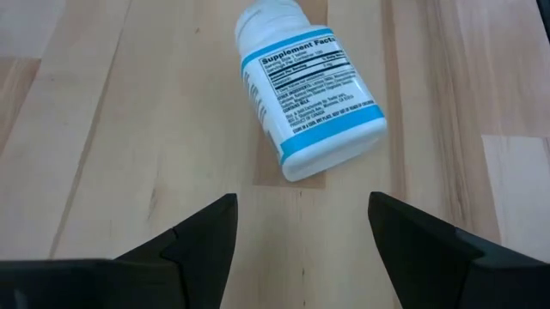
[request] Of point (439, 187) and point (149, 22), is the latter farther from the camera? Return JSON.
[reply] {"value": true}
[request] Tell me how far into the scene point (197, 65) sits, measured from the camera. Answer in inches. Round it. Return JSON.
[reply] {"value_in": 7}
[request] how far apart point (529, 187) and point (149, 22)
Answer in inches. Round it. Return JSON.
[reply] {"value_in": 10}
